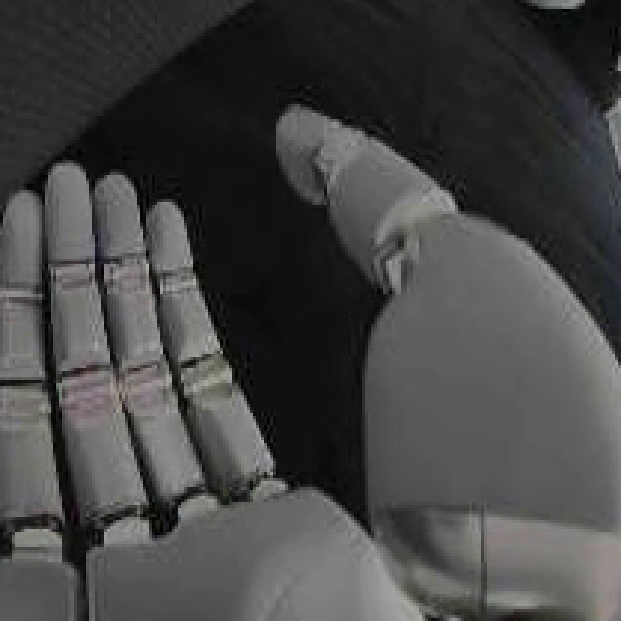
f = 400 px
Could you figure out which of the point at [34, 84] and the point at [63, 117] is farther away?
the point at [63, 117]
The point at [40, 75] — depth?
18.6 centimeters
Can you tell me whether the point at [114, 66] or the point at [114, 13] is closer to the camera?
the point at [114, 13]
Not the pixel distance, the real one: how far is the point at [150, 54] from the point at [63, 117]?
10.0 centimeters
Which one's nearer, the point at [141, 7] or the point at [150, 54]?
the point at [141, 7]
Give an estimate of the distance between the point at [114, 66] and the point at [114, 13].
4.7 centimeters
